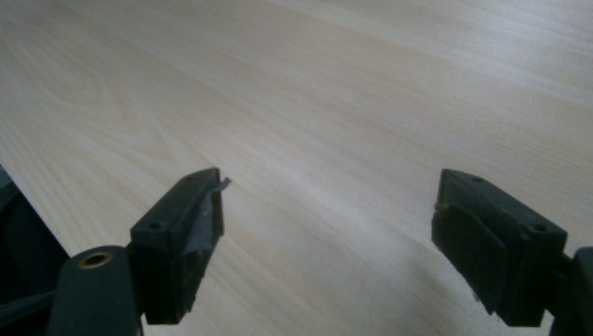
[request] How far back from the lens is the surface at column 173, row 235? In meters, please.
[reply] Close to 0.066 m.
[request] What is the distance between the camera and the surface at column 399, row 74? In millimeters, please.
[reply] About 170 mm from the camera.
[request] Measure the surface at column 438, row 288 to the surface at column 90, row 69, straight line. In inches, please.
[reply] roughly 9.9 in
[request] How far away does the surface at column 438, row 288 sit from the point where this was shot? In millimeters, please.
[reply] The camera is 116 mm from the surface at column 438, row 288.
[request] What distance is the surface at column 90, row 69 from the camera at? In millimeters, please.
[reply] I'd estimate 224 mm.
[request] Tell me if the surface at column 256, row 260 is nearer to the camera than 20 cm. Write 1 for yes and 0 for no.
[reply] 1
